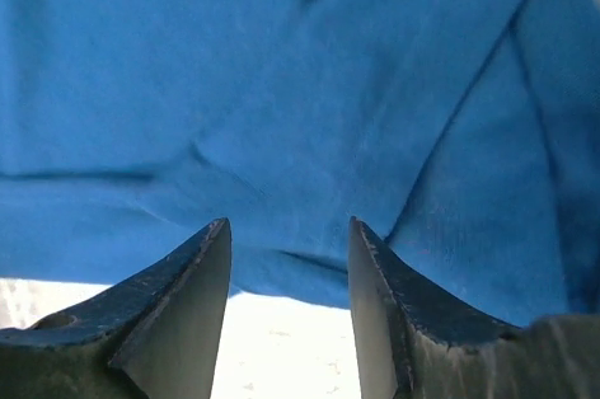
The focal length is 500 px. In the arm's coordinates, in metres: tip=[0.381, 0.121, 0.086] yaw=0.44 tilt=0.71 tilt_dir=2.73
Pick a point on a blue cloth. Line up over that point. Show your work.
Blue cloth: at (137, 55)
Going straight down, the gripper lands at: (376, 164)
Gap right in the image ≈ -0.130 m
Gap up in the image ≈ 0.036 m
Image right, in the arm's axes = (cos(yaw), sin(yaw)) = (cos(0.44), sin(0.44)) = (0.905, 0.426)
Image up, in the arm's axes = (-sin(yaw), cos(yaw)) = (-0.426, 0.905)
Move = gap right × image right + gap up × image up = -0.130 × (0.905, 0.426) + 0.036 × (-0.426, 0.905) = (-0.133, -0.023) m
New position = tip + move = (0.381, 0.121) + (-0.133, -0.023) = (0.248, 0.098) m
Length of the move = √((-0.133)² + (-0.023)²) = 0.135 m
Lined up already (within 0.02 m)? 0.135 ≥ 0.02, so no
